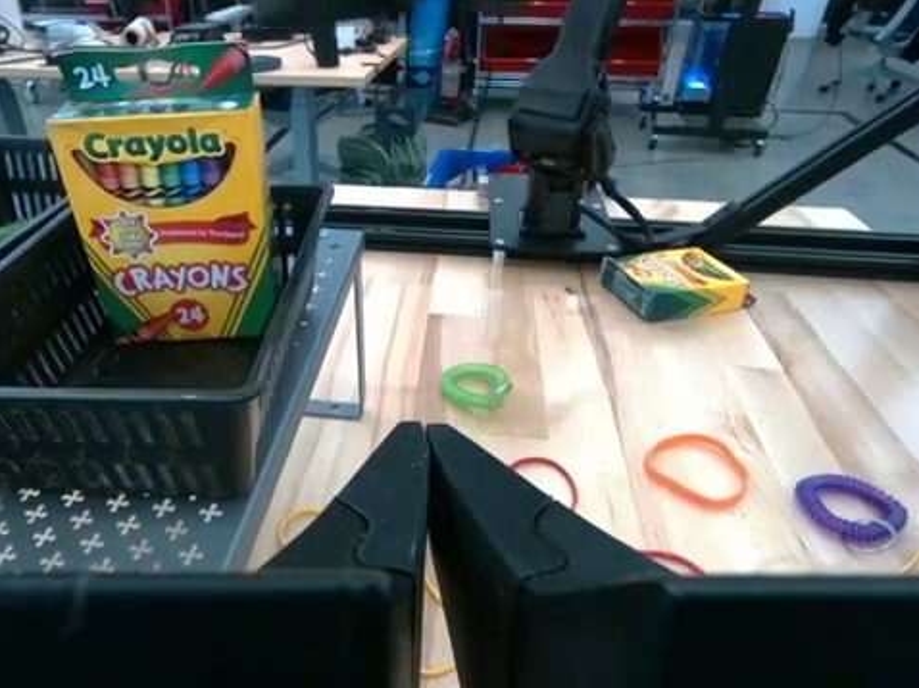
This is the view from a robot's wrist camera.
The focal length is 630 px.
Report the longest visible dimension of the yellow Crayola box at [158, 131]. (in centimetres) It comes to about 11.4 cm.
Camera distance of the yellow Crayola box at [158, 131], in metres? It's about 0.219 m away.
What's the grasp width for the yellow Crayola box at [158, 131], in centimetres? Around 7.3 cm across.
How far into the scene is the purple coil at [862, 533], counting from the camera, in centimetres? Its depth is about 34.2 cm.
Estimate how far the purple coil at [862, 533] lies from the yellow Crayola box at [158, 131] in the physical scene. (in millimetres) It comes to 411 mm.
